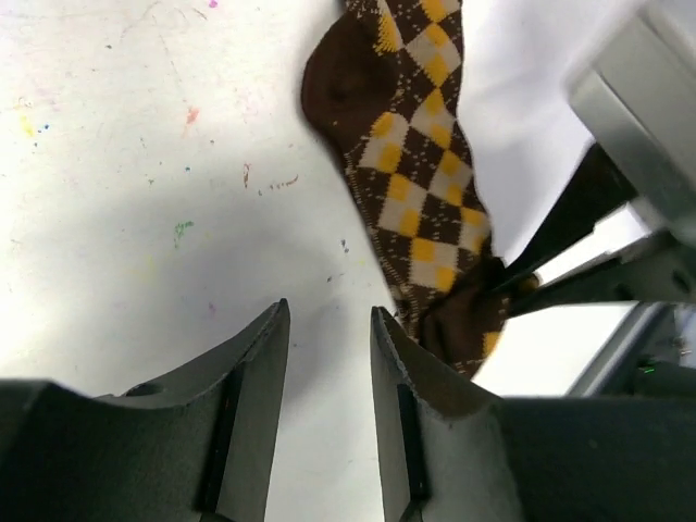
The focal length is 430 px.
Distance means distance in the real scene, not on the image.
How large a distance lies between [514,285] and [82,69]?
0.193 meters

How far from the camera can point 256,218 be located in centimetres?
16.2

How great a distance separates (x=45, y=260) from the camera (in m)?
0.123

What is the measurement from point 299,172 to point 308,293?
49 mm

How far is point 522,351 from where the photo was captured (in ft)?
0.890

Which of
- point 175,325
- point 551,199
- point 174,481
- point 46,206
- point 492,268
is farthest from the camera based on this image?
point 551,199

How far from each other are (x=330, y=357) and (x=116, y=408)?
0.481 ft

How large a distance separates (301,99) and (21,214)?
0.103 metres

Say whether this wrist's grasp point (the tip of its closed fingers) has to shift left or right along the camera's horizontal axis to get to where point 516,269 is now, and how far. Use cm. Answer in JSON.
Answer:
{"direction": "right", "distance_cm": 8.5}

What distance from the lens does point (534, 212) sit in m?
0.274

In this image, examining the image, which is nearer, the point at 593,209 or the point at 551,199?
the point at 593,209

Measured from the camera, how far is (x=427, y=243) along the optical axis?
0.657 ft

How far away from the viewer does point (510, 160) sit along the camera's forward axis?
0.257 m

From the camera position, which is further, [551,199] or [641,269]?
[551,199]

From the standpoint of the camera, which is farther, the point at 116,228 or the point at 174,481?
the point at 116,228

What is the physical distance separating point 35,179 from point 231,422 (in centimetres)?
10.0

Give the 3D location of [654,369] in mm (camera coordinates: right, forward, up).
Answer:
(254, 347, -87)

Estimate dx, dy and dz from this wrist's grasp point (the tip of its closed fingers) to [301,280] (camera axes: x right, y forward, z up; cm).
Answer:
(-1.2, 2.5, 1.1)

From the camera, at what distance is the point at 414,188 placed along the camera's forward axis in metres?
0.197

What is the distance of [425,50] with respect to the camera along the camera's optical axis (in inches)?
7.85

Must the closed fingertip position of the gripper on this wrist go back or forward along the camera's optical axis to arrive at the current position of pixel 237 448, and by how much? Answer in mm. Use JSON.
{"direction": "back", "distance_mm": 72}

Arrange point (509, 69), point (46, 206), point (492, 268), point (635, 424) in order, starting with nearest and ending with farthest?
point (635, 424), point (46, 206), point (492, 268), point (509, 69)

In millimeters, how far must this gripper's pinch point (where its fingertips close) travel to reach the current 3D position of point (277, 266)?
33

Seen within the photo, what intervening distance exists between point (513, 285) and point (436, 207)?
53 mm

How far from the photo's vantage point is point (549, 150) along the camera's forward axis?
0.283m

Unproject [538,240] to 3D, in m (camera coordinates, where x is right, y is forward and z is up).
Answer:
(0.081, 0.179, 0.010)

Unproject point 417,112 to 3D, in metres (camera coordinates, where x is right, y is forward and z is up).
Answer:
(0.033, 0.196, 0.070)
